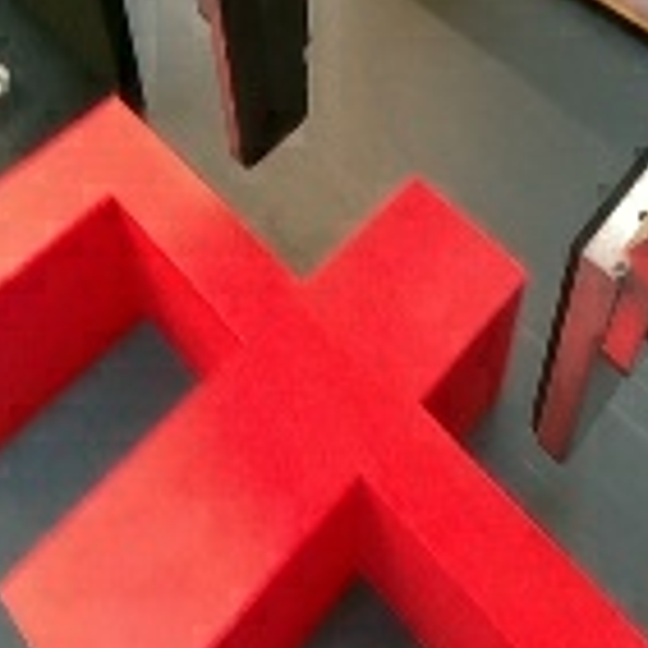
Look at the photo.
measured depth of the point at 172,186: 156 millimeters
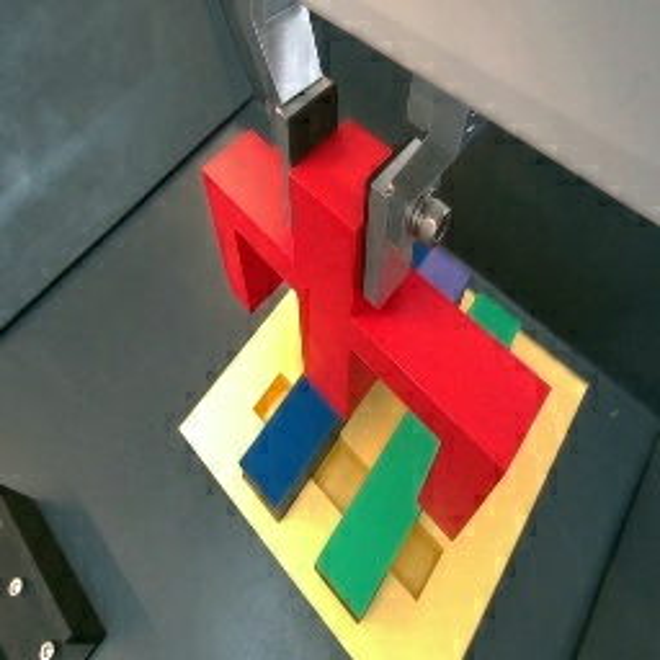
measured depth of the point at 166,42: 481 millimeters
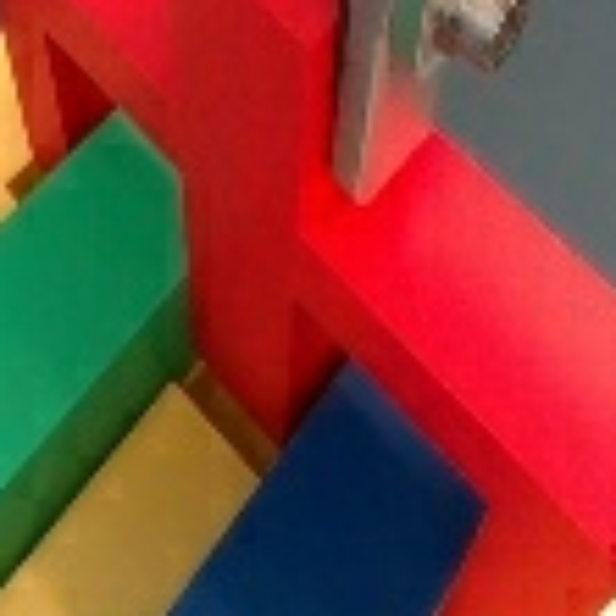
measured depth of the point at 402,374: 144 millimeters
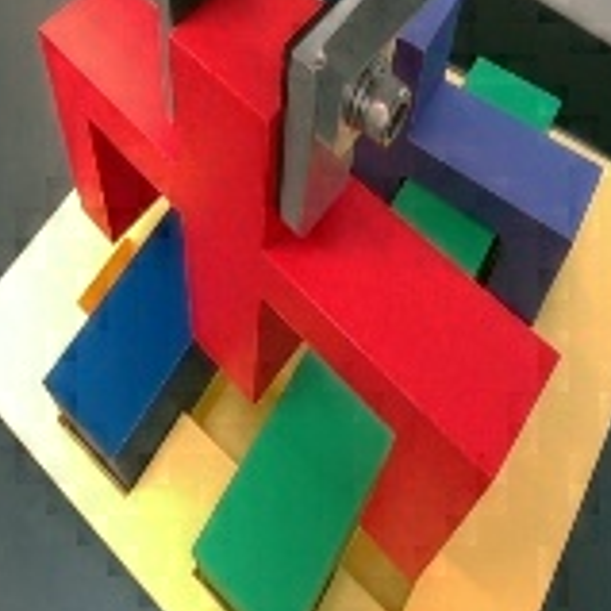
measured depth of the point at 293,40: 114 millimeters
